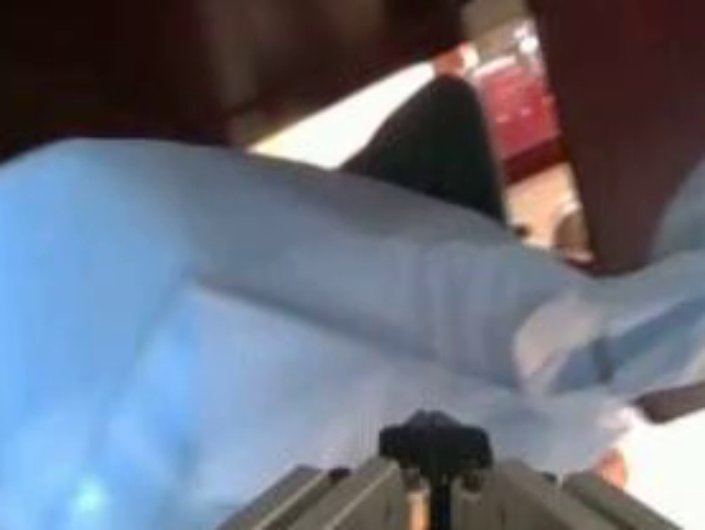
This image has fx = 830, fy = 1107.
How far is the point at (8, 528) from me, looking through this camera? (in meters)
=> Roughly 0.315 meters.
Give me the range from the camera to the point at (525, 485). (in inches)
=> Roughly 6.7 inches.
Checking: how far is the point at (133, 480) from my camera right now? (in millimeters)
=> Roughly 301 millimeters.
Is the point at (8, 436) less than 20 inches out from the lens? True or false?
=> True.
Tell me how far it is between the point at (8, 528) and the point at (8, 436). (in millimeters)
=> Roughly 25 millimeters.
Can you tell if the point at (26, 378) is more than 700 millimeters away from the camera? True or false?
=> False.
